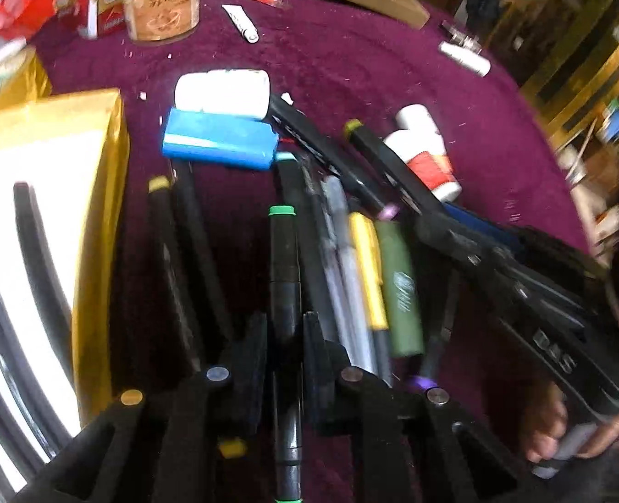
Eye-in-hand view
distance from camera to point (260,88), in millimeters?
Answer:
Around 153 millimeters.
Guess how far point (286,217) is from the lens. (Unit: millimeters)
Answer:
Its depth is about 128 millimeters.
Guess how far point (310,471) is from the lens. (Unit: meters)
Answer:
About 0.115 meters from the camera.
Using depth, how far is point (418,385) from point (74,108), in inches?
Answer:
It comes to 10.4 inches.
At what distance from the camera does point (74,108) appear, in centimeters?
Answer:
About 11.2 centimeters.
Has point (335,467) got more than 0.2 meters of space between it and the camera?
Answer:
no
